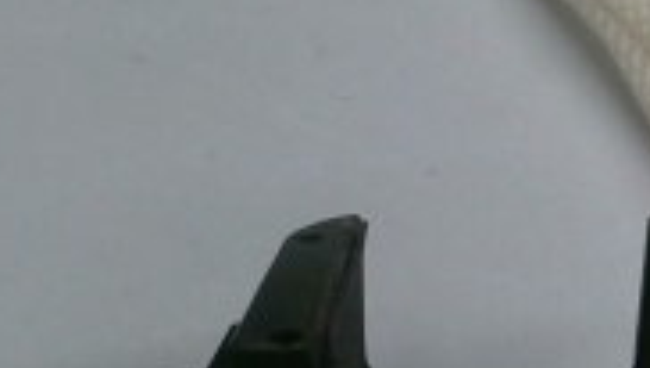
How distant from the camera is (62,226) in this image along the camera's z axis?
176 mm

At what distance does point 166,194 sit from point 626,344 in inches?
4.25

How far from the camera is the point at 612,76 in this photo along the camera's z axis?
0.718ft

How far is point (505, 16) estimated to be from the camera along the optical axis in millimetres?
234

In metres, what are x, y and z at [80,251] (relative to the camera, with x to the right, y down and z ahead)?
(-0.051, 0.015, 0.171)

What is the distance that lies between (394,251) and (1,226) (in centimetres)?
8.4

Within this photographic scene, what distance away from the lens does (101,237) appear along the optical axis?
0.174 m

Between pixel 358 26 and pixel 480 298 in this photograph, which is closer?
pixel 480 298

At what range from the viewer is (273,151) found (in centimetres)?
19.2

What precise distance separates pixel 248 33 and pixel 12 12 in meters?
0.062

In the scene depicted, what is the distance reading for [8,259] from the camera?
17.0 centimetres

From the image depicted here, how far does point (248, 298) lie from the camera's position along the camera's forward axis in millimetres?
164

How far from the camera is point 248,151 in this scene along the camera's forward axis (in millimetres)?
192

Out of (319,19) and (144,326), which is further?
(319,19)

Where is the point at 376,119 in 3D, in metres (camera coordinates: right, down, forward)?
(0.014, -0.016, 0.201)

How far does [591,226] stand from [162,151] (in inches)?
4.08

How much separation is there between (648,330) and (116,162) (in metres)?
0.130

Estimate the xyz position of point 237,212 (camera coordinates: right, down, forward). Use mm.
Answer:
(-19, 7, 179)

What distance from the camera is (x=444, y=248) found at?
174 millimetres

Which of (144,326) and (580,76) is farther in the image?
(580,76)

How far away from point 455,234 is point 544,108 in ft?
0.174
